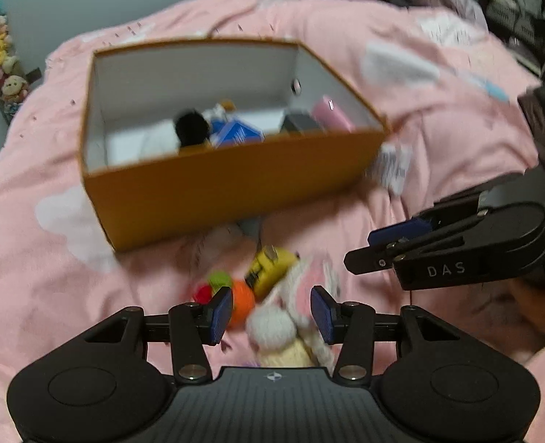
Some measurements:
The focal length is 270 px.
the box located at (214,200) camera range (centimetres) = 23.5
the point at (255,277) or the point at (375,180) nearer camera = point at (255,277)
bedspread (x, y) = (54,276)
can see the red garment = no
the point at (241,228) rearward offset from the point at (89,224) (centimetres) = 7.3
